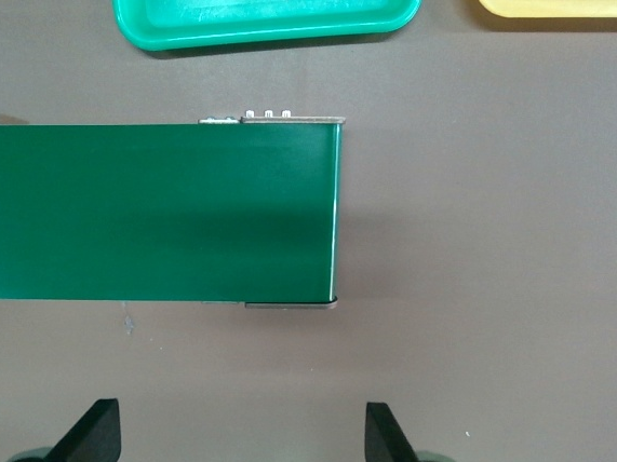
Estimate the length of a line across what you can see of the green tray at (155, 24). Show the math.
True span ~ 23.6 cm
Edge pixels: (118, 25), (403, 25)
Span in the image = 403 - 118 = 285 px
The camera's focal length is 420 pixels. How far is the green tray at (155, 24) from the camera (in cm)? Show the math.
Depth = focal length * true span / span in the image = 420 * 23.6 / 285 = 34.8 cm
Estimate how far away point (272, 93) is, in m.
0.381
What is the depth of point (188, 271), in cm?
35.7
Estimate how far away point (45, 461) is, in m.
0.112
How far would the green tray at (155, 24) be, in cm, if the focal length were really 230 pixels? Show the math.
Depth = focal length * true span / span in the image = 230 * 23.6 / 285 = 19.0 cm
